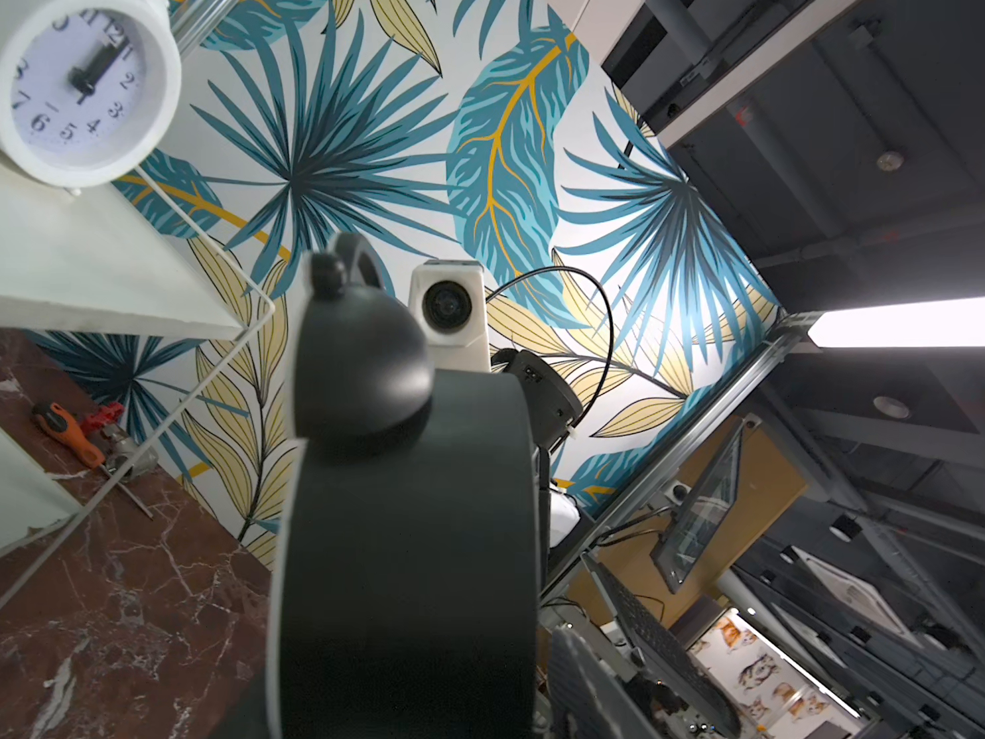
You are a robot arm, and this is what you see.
You're looking through the wrist camera. How would you move to aim straight at the white clock in cm? Use signs: + is right and up.
Answer:
(-15.6, 11.7)
Distance the end effector must still advance to come level with the white clock in cm?
Answer:
16.4
